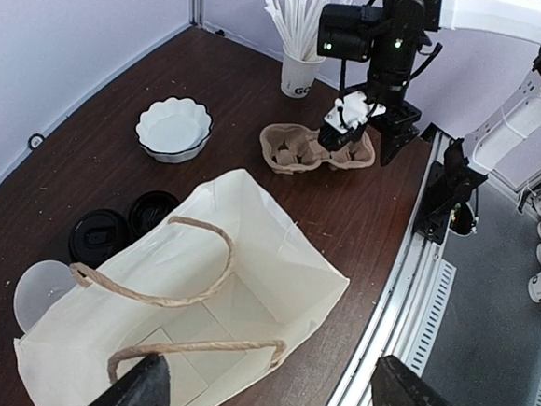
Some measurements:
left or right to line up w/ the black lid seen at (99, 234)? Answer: left
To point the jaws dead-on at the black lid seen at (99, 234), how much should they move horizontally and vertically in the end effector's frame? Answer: 0.207 m to the left and 0.079 m down
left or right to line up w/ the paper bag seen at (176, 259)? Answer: left
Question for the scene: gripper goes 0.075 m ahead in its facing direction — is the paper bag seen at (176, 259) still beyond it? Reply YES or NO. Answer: YES
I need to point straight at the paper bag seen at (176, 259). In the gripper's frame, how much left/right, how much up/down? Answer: 0.091 m to the left and 0.073 m down
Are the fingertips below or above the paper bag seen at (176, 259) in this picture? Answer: below
